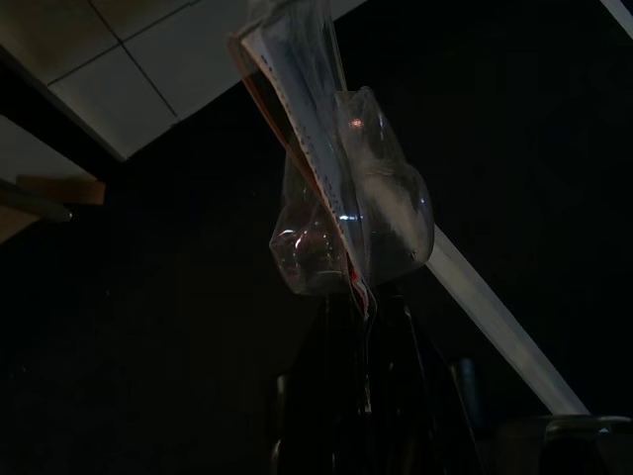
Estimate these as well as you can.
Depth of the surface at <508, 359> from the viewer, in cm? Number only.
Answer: 68
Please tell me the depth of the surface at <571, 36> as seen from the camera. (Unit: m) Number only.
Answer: 0.85
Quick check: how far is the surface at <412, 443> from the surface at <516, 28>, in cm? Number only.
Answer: 98
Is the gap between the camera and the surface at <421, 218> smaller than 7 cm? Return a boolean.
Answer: False
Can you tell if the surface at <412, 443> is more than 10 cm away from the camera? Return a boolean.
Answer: False
